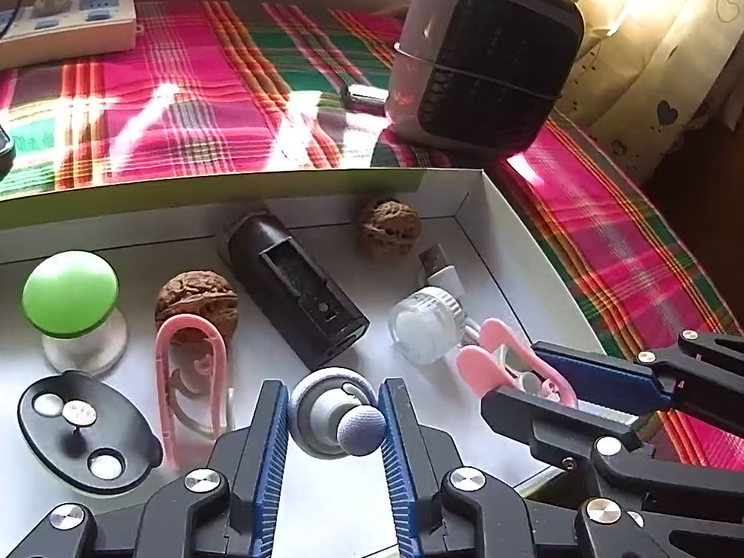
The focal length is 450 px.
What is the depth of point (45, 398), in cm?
11.4
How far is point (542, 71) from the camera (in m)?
0.241
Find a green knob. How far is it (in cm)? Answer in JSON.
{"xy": [72, 291], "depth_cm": 12.7}
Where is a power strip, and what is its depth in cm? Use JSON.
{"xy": [97, 26], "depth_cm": 25.9}
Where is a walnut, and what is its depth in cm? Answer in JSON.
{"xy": [390, 225], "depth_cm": 19.4}
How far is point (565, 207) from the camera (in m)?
0.302
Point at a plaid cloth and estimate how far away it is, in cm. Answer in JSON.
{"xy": [219, 89], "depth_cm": 27.6}
